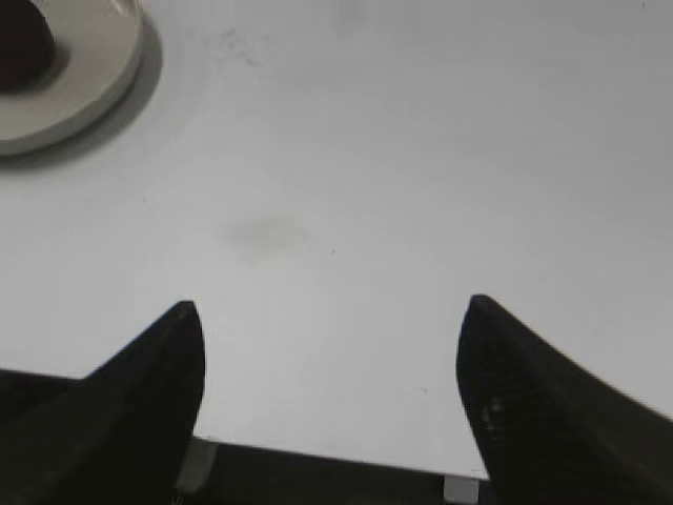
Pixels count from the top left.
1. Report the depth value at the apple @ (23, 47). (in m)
0.380
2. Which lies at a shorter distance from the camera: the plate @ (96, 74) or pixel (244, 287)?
pixel (244, 287)
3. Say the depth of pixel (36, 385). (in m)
0.299
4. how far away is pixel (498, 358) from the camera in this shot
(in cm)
9.7
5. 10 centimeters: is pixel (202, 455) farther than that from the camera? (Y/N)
Y
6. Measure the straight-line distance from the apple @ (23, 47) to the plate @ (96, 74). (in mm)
50
